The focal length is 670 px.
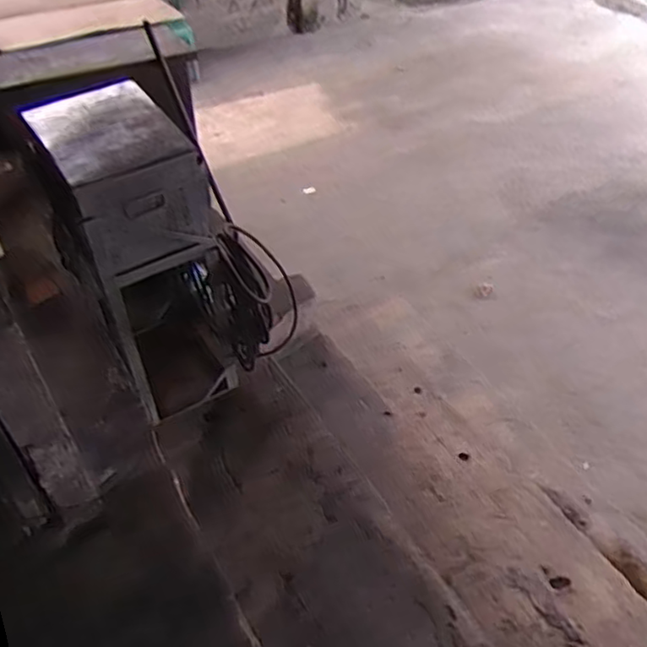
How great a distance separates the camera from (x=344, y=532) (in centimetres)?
188.2

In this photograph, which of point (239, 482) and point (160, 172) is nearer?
point (160, 172)

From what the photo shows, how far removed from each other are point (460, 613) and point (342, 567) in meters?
0.33

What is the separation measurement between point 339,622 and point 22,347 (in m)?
1.06

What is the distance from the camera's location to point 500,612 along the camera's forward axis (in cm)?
198.8

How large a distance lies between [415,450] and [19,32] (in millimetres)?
1936

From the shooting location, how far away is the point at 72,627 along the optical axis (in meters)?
1.46

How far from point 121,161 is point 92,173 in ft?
0.25

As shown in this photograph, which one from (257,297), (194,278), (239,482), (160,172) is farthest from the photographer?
(194,278)

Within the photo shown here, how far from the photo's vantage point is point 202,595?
1510 millimetres

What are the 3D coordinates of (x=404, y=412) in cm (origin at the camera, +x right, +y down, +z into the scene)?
(31.8, 35.1, 265.1)

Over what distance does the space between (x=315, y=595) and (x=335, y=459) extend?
40.2 centimetres

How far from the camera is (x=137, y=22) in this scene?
2165 millimetres

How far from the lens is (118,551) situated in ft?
5.18

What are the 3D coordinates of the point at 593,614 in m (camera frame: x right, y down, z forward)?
(0.893, 0.963, 2.226)

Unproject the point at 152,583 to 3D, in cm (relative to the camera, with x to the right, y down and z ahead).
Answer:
(-39.0, 59.2, 153.3)

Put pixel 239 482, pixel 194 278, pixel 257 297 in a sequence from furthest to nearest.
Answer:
pixel 194 278 > pixel 239 482 > pixel 257 297

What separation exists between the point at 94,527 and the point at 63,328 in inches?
19.04

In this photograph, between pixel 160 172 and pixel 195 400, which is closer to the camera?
pixel 160 172

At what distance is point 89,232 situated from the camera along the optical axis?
5.182 feet

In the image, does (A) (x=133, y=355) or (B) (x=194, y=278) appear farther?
(B) (x=194, y=278)

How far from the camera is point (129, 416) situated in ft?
4.97

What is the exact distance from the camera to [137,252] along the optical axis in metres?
1.61
